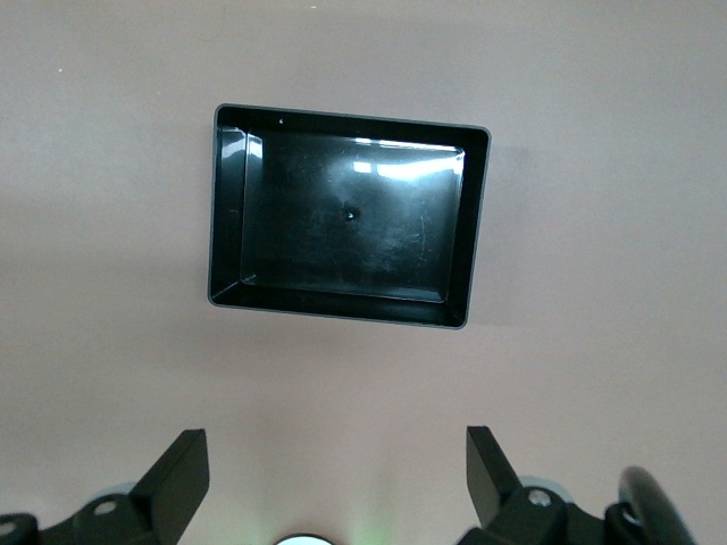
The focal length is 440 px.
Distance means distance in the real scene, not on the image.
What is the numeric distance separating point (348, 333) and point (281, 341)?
101 mm

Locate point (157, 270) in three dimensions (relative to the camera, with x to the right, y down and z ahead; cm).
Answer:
(-30.9, -0.5, 64.6)

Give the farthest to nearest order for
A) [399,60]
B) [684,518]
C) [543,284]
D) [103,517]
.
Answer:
[684,518], [543,284], [399,60], [103,517]

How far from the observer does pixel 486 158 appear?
0.505m

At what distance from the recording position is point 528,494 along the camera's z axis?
0.345 ft

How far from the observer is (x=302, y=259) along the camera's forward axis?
634mm

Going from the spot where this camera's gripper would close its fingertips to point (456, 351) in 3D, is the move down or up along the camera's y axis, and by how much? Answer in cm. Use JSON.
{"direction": "down", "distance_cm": 5.4}

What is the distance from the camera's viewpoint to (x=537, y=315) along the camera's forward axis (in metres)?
0.634

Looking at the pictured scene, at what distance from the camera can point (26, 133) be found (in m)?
0.618

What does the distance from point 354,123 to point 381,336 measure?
0.301m

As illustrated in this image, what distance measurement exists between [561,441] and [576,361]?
0.128m

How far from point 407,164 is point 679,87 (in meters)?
0.373

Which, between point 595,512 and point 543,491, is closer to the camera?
point 543,491

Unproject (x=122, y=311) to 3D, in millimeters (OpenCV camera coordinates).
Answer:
(-368, 56, 658)

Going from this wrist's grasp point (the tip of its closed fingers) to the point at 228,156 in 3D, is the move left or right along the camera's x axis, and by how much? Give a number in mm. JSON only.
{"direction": "left", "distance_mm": 165}

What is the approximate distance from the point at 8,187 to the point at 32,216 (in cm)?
5.0

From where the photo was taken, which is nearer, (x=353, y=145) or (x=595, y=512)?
(x=353, y=145)

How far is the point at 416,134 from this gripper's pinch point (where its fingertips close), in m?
0.460

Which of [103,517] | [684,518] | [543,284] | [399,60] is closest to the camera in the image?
[103,517]

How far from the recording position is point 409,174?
0.609 m

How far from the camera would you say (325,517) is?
0.701m

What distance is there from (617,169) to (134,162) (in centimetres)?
67.4

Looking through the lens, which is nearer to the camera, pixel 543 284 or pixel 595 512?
pixel 543 284

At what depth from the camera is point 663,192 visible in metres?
0.599

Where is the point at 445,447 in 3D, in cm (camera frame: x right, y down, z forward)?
(12.2, 26.7, 67.4)

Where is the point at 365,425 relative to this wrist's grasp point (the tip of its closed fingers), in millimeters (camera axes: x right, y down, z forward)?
(9, 172, 509)

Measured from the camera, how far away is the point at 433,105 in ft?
1.946
